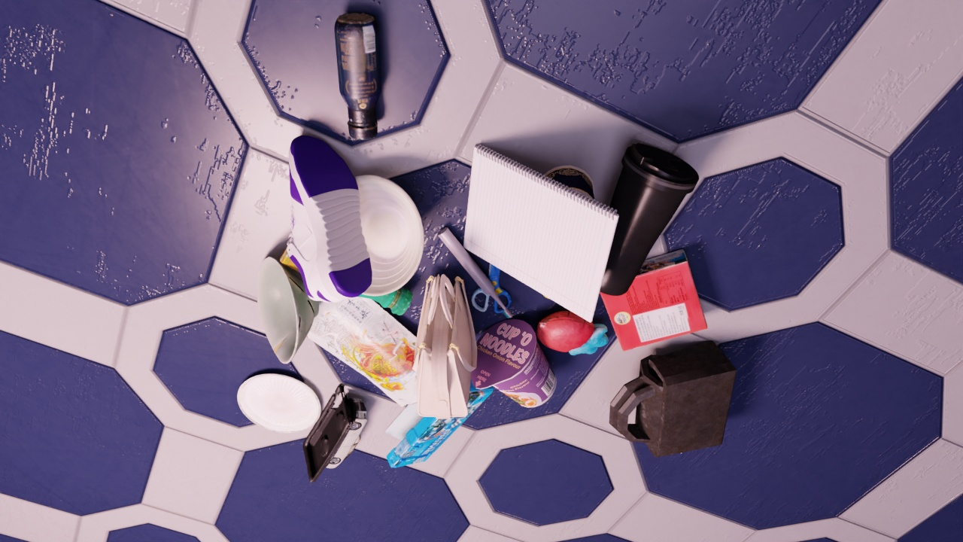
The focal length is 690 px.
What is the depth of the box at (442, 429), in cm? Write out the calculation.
Edges: (393, 468), (475, 387)
Physical span across the view ≈ 21.3 cm
Span in the image = √((475 - 393)² + (468 - 387)²) = 115 px
Distance = focal length · physical span / span in the image = 690 · 21.3 / 115 = 127.8 cm
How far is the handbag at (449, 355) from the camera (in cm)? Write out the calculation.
Edges: (445, 274), (445, 419)
Physical span across the view ≈ 22.4 cm
Span in the image = 419 - 274 = 145 px
Distance = focal length · physical span / span in the image = 690 · 22.4 / 145 = 106.6 cm
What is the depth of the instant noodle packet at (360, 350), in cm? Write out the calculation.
Edges: (313, 319), (417, 395)
Physical span across the view ≈ 22.1 cm
Span in the image = √((417 - 313)² + (395 - 319)²) = 129 px
Distance = focal length · physical span / span in the image = 690 · 22.1 / 129 = 118.2 cm
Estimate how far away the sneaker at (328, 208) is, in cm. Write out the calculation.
Edges: (309, 135), (336, 301)
Physical span across the view ≈ 24.1 cm
Span in the image = √((336 - 309)² + (301 - 135)²) = 168 px
Distance = focal length · physical span / span in the image = 690 · 24.1 / 168 = 99.0 cm
